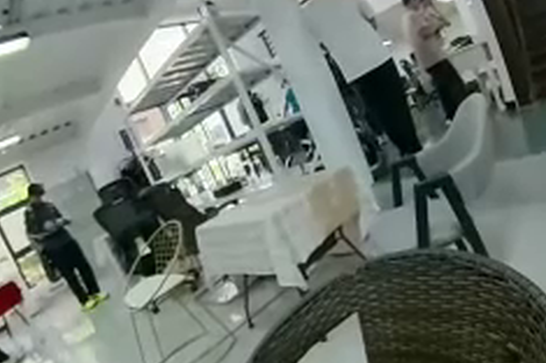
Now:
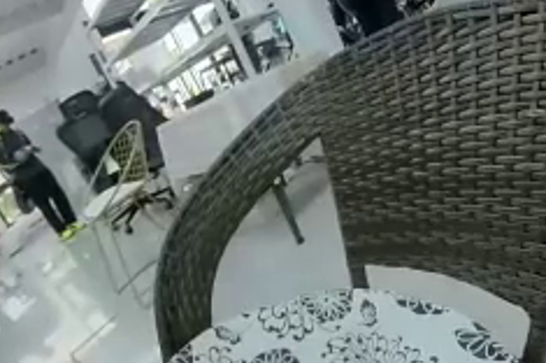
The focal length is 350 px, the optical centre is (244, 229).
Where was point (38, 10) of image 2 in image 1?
[77, 89]
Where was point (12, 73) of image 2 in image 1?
[46, 142]
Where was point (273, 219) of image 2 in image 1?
hidden
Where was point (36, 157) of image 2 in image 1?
[65, 228]
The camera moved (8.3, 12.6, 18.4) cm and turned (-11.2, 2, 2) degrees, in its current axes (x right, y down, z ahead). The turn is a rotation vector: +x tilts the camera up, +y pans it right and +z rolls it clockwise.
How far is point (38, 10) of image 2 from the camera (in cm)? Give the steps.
In image 1: (77, 89)
Lens distortion: too large to triangulate
Depth ≈ 361.5 cm
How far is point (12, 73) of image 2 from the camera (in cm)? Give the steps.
In image 1: (46, 142)
Lens distortion: too large to triangulate
Depth ≈ 434.1 cm
